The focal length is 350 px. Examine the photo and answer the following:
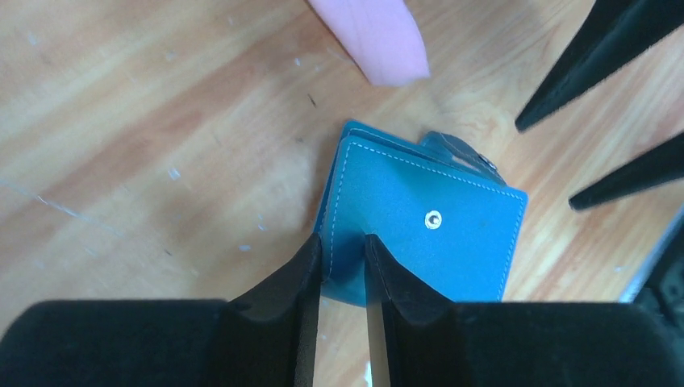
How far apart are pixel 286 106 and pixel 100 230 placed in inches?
3.36

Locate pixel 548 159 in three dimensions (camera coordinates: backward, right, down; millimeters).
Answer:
(-215, 124, -24)

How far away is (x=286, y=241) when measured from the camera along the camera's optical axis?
153mm

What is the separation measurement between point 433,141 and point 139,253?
135mm

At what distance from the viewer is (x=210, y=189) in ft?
0.457

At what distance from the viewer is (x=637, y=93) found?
9.79 inches

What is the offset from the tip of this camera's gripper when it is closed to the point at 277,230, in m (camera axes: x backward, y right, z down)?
(-0.002, -0.030, -0.004)

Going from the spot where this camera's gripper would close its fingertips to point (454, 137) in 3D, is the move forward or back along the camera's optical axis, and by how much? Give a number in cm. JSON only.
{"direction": "forward", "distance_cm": 2.3}

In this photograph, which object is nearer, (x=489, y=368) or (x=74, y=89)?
(x=489, y=368)

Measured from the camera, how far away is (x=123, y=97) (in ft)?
0.413

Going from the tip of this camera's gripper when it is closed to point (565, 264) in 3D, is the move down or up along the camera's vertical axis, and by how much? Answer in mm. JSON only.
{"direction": "down", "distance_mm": 26}

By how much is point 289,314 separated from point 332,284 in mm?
78

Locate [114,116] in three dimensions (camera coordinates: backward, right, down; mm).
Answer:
(-125, -85, -29)

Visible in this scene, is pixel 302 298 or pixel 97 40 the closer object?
pixel 302 298

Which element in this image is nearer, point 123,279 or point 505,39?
point 123,279

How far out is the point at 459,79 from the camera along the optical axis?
18.5cm

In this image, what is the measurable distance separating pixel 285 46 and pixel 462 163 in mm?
97

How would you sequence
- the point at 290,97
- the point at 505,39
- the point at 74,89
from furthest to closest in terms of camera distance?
1. the point at 505,39
2. the point at 290,97
3. the point at 74,89

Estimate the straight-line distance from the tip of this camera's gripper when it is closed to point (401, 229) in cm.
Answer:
2.5

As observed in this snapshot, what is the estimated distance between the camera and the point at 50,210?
4.69 inches

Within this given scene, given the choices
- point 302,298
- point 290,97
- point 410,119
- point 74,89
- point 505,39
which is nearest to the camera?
point 302,298

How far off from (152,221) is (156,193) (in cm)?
1.1

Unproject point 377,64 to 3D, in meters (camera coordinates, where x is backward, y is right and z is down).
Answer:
(-0.152, 0.013, -0.058)

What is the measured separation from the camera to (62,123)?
0.391 feet

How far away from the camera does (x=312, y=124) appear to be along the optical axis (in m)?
0.154

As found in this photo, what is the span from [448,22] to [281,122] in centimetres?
10.5

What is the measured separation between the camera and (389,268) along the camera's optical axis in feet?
0.341
